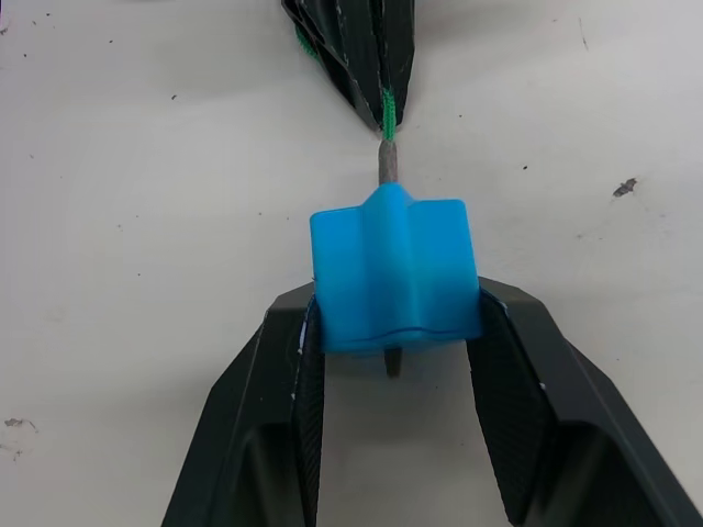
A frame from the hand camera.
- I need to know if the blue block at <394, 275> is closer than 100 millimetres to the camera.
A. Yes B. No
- A. Yes
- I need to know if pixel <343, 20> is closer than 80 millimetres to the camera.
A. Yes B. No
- B. No
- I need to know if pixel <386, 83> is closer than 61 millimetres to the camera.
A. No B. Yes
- A. No
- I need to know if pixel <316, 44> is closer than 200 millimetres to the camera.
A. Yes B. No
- A. Yes
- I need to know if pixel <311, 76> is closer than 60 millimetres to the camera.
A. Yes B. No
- B. No
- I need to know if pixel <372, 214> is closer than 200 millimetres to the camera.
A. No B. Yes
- B. Yes
